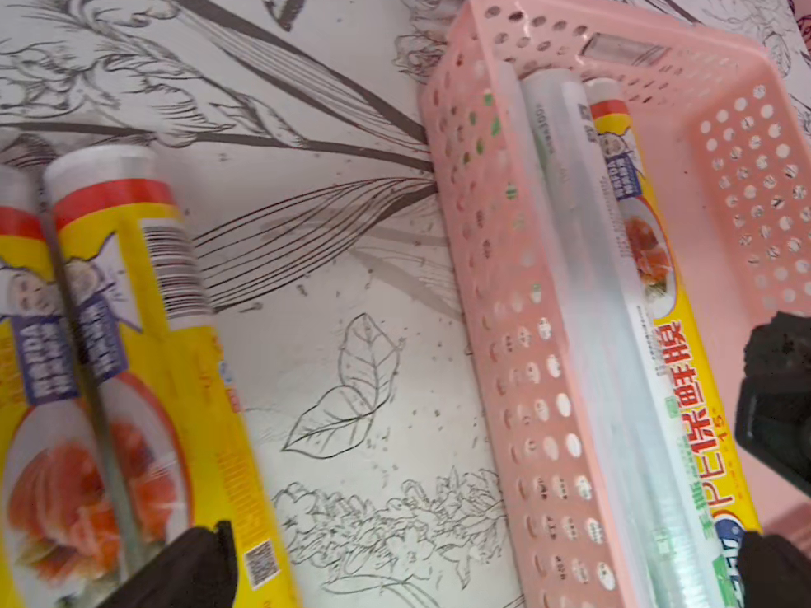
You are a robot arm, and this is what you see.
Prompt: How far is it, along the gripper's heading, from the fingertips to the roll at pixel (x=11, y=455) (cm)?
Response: About 5.3 centimetres.

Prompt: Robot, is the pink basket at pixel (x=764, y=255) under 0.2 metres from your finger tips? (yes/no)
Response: No.

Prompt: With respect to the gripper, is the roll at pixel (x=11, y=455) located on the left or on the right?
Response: Left.

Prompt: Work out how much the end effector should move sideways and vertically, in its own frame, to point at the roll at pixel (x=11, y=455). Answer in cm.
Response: 13.5 centimetres to the left, 3.2 centimetres down.

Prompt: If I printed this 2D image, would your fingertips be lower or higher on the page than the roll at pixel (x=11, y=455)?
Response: Lower.

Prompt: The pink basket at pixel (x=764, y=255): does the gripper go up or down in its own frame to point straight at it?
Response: Down.

